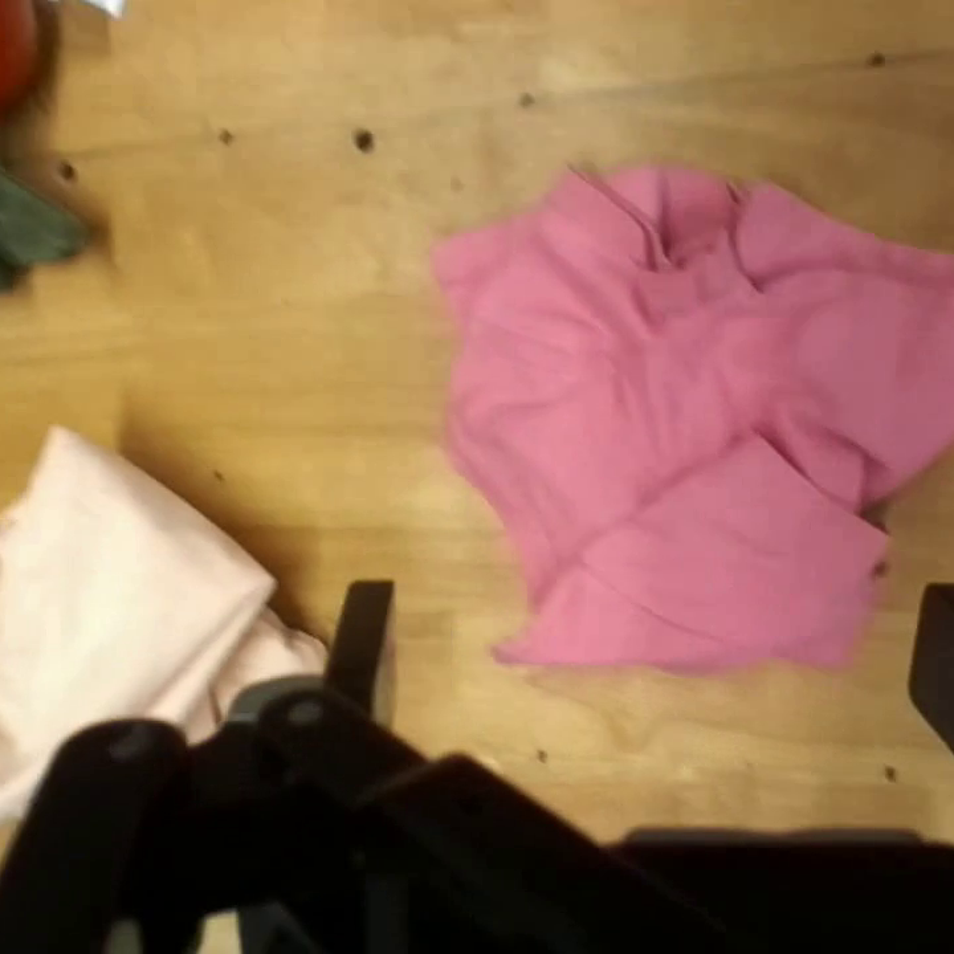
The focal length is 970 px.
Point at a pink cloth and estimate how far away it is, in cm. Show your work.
Position in the image: (728, 362)
Opposite edges: (747, 187), (747, 663)
Size in pixels = 663 - 187 = 476 px
Actual size ≈ 20.0 cm
Distance = focal length · actual size / size in pixels = 970 · 20.0 / 476 = 40.8 cm
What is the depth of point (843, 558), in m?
0.379
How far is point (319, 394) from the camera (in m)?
0.480
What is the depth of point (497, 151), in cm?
43.8
